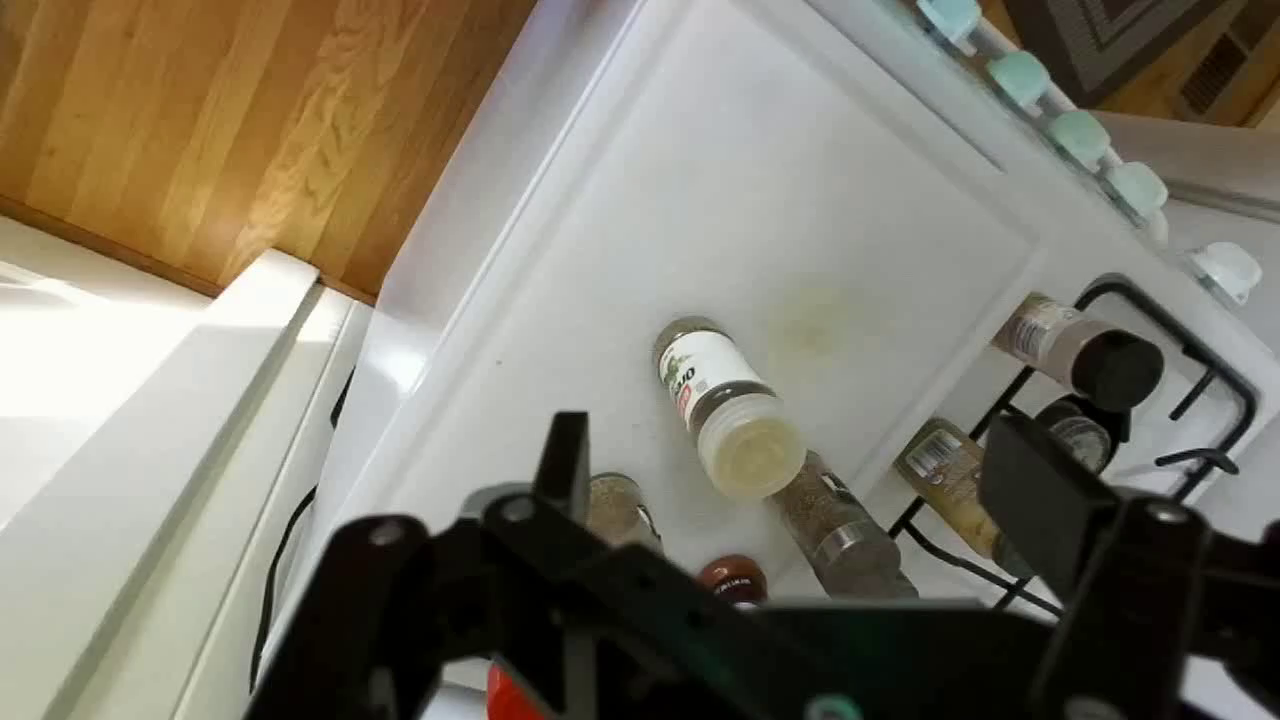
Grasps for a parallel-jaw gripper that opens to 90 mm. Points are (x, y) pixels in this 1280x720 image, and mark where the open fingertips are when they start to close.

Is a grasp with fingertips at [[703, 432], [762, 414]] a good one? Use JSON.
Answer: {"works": false, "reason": "too_narrow"}

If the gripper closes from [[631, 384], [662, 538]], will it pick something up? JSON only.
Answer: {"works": false, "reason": "misses"}

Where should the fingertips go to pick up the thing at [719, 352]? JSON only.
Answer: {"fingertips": [[674, 463], [793, 381]]}

